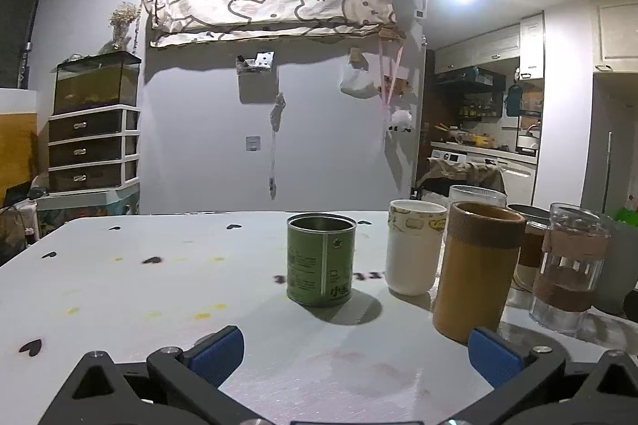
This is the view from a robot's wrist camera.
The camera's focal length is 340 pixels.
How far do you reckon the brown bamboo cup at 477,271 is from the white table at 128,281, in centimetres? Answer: 39.5 cm.
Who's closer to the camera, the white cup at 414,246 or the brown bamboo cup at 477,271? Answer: The brown bamboo cup.
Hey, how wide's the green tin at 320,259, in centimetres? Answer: 6.8 cm.
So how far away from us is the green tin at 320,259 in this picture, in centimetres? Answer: 33.0 cm.
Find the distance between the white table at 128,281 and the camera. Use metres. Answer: 0.355 m.
